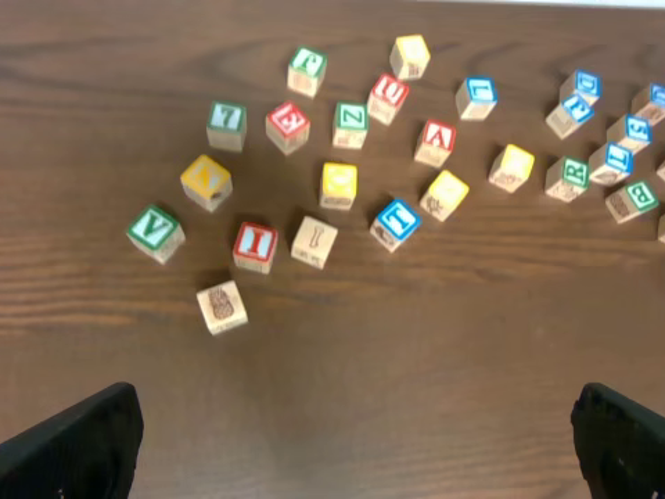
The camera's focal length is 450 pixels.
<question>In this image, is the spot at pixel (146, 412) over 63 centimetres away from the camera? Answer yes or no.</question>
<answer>No.</answer>
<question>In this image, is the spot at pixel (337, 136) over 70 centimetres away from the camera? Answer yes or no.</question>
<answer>No.</answer>
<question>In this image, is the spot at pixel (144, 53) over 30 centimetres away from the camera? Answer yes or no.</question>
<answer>Yes.</answer>
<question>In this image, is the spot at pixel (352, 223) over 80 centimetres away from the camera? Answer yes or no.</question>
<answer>No.</answer>
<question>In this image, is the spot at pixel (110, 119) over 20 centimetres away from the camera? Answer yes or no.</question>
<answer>Yes.</answer>
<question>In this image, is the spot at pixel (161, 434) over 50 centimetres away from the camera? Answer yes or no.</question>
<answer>No.</answer>
